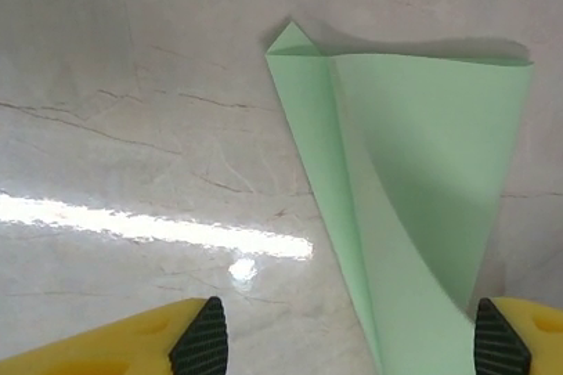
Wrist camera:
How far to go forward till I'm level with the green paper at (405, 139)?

Approx. 7.7 centimeters.

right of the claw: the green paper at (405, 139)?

Yes

